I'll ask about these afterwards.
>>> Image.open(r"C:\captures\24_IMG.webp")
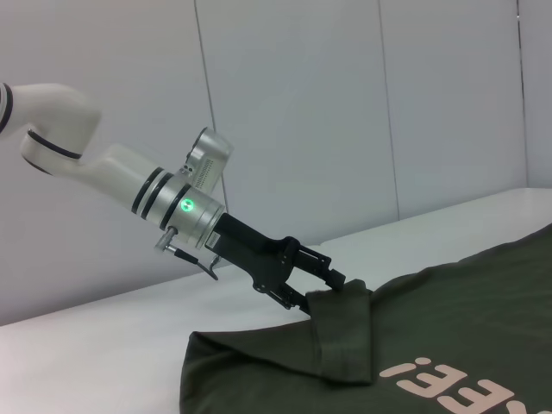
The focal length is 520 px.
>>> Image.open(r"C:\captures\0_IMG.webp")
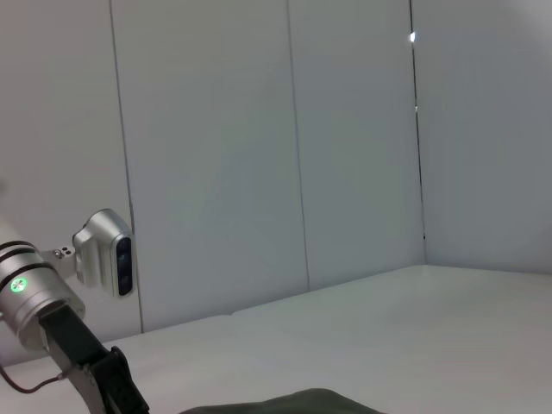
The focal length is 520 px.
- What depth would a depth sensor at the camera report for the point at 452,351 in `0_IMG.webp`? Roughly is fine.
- 68 cm
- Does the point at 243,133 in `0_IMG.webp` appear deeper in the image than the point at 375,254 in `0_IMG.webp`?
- no
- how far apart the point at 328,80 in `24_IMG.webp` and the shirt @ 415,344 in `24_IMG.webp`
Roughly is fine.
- 65 cm
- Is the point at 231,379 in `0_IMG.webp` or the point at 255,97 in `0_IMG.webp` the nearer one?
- the point at 231,379 in `0_IMG.webp`
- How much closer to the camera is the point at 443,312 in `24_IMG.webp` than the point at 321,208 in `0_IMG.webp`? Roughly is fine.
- 61 cm
